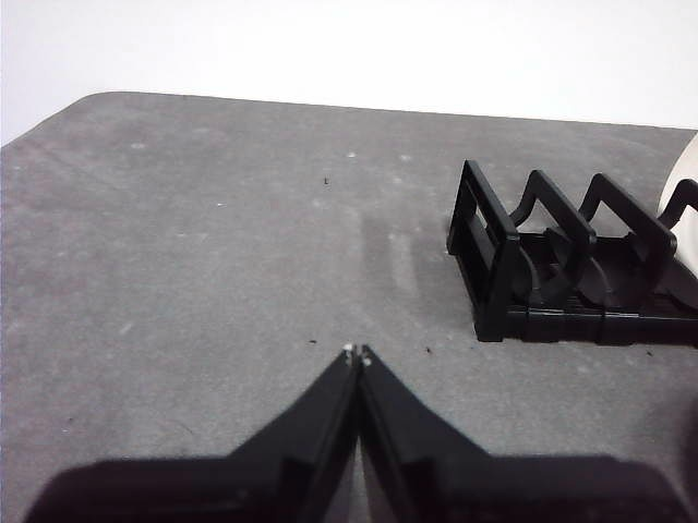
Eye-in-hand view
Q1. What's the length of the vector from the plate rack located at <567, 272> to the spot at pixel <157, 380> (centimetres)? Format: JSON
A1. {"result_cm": 25.4}

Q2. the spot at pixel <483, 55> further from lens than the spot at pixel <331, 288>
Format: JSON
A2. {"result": true}

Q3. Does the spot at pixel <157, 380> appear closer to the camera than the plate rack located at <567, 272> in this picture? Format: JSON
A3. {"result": true}

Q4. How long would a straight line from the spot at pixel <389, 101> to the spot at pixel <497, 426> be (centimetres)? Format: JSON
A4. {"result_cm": 60.0}

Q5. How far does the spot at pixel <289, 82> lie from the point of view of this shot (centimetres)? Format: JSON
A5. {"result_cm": 74.0}

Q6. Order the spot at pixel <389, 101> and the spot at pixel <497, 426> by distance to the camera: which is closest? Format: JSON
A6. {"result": "spot at pixel <497, 426>"}

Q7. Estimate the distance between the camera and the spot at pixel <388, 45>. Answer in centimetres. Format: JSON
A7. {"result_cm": 71.8}

